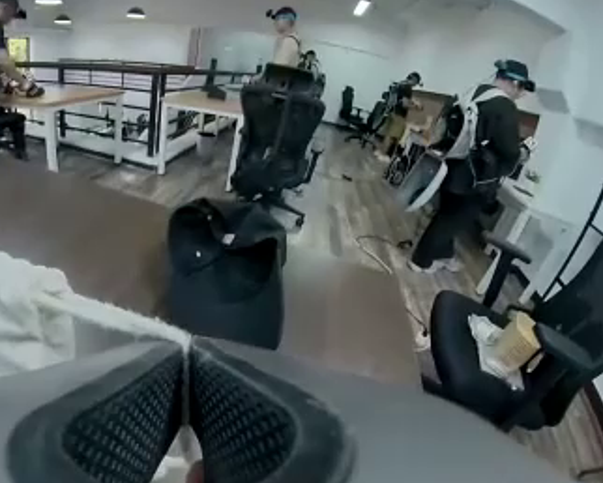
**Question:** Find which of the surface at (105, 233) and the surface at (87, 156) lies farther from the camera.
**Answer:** The surface at (87, 156)

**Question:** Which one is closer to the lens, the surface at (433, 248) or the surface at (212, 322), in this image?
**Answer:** The surface at (212, 322)

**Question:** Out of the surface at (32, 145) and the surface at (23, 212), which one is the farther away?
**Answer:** The surface at (32, 145)

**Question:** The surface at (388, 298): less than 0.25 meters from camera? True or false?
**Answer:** False

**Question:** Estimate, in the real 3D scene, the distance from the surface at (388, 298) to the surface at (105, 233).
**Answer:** Approximately 0.554 meters

